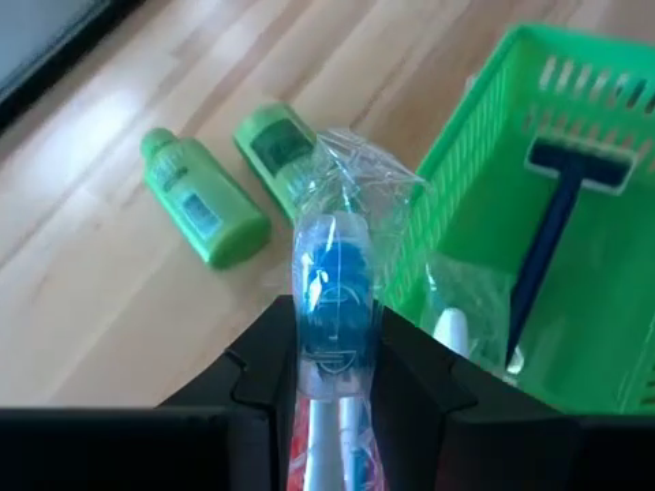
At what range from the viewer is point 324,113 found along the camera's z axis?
0.271m

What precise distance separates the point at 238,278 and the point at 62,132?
18.4 centimetres

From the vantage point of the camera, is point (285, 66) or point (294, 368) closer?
point (294, 368)

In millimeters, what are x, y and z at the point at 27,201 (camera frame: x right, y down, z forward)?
(-193, -29, 266)

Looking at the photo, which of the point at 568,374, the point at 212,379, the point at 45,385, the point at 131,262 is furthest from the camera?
the point at 131,262

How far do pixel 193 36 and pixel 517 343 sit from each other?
0.302 m

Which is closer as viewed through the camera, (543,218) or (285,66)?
(543,218)

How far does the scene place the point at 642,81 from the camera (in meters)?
0.194

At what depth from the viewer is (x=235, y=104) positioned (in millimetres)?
285

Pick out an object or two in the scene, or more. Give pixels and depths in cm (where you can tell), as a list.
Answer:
- clear-wrapped toothbrush pack [335, 274]
- blue razor [550, 225]: 20.5 cm
- green basket [612, 96]: 20.3 cm

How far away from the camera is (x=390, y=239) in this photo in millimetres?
105

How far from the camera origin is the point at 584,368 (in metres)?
0.181

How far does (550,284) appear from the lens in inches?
7.86

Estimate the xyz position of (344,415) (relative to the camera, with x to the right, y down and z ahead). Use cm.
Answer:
(0.4, 3.9, 10.1)

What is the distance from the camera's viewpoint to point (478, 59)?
0.910 ft

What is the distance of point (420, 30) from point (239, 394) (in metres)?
0.295

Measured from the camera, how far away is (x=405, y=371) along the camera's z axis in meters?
0.071

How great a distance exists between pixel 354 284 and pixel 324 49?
25.3 cm
